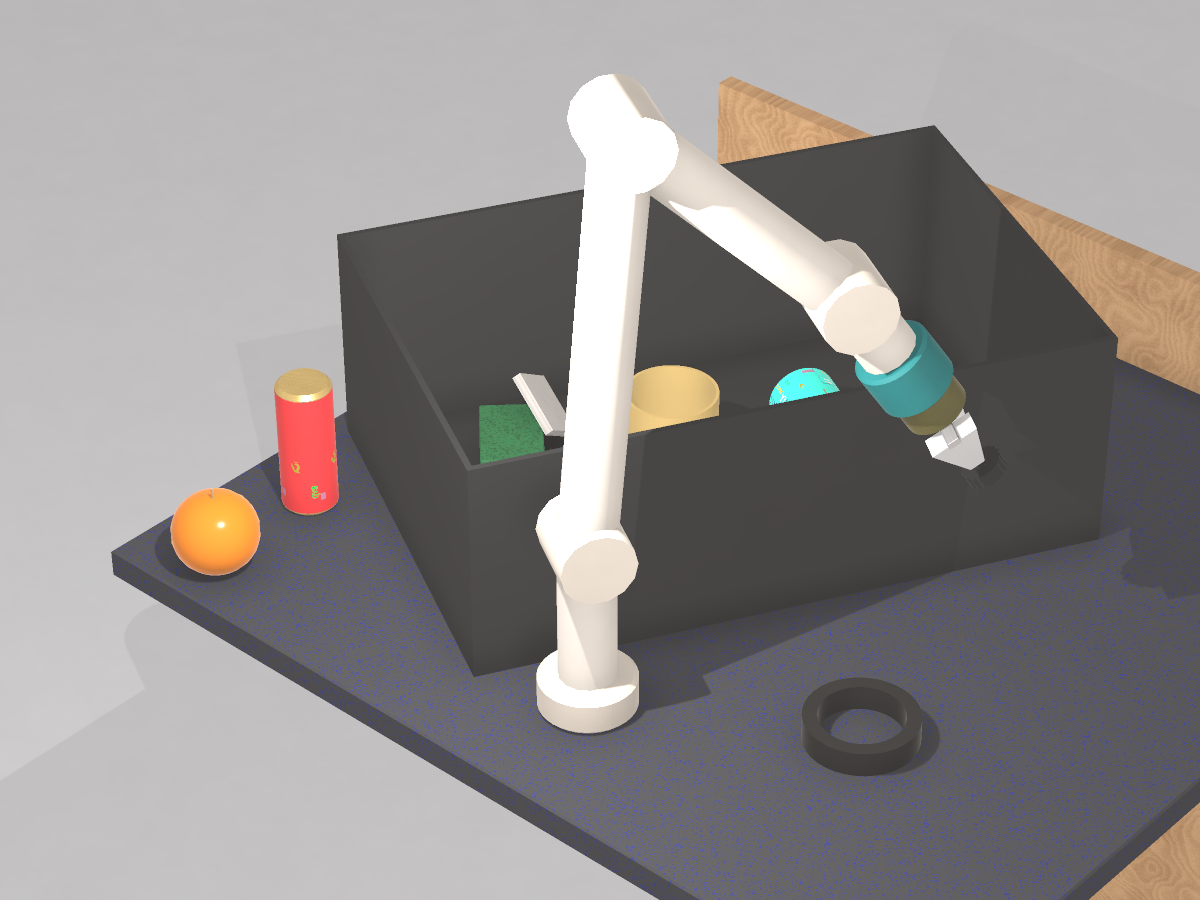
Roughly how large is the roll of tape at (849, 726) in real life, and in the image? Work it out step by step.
Real size ≈ 10.1 cm
Edge pixels: (801, 726), (921, 726)
Size in the image = 921 − 801 = 120 px
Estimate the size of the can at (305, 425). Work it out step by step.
Real size ≈ 13.9 cm
Edge pixels: (302, 368), (310, 514)
Size in the image = √((310 − 302)² + (514 − 368)²) = 146 px
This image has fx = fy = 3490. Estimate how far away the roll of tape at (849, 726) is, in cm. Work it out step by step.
Distance = focal length × real size ÷ size in the image = 3490 × 10.1 ÷ 120 = 293.7 cm
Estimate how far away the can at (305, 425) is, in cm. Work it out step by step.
Distance = focal length × real size ÷ size in the image = 3490 × 13.9 ÷ 146 = 332.3 cm
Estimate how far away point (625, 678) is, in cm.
297.9
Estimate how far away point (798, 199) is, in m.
3.369
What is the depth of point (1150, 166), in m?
5.178
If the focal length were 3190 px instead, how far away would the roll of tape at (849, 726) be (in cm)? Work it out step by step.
Distance = focal length × real size ÷ size in the image = 3190 × 10.1 ÷ 120 = 268.5 cm
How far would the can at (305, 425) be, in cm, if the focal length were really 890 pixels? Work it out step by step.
Distance = focal length × real size ÷ size in the image = 890 × 13.9 ÷ 146 = 84.7 cm
